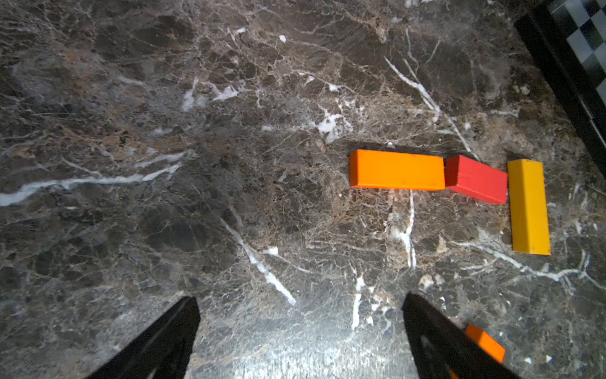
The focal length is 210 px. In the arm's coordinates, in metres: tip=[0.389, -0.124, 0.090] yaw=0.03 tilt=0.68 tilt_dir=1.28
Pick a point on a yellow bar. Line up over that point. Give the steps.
Yellow bar: at (525, 171)
Where the gripper would land: (274, 270)
Gap right in the picture ≈ 0.259 m
Gap up in the picture ≈ 0.083 m
Picture right, in the arm's axes = (cos(yaw), sin(yaw)) = (cos(0.03), sin(0.03)) = (1.000, 0.030)
Picture up, in the arm's axes = (-sin(yaw), cos(yaw)) = (-0.030, 1.000)
Move = gap right * picture right + gap up * picture up = 0.259 * (1.000, 0.030) + 0.083 * (-0.030, 1.000) = (0.257, 0.091) m
Goal = tip + move = (0.389, -0.124) + (0.257, 0.091) = (0.646, -0.033) m
Length of the move = sqrt(0.257^2 + 0.091^2) = 0.273 m
Lined up before the move (within 0.02 m)? 0.273 >= 0.02, so no
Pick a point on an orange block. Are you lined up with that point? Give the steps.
Orange block: at (377, 169)
Where the gripper would land: (274, 270)
Gap right in the picture ≈ 0.083 m
Gap up in the picture ≈ 0.077 m
Picture right, in the arm's axes = (cos(yaw), sin(yaw)) = (cos(0.03), sin(0.03)) = (1.000, 0.030)
Picture up, in the arm's axes = (-sin(yaw), cos(yaw)) = (-0.030, 1.000)
Move = gap right * picture right + gap up * picture up = 0.083 * (1.000, 0.030) + 0.077 * (-0.030, 1.000) = (0.081, 0.079) m
Goal = tip + move = (0.389, -0.124) + (0.081, 0.079) = (0.470, -0.045) m
Length of the move = sqrt(0.081^2 + 0.079^2) = 0.113 m
Lined up (within 0.02 m)? 0.113 >= 0.02, so no
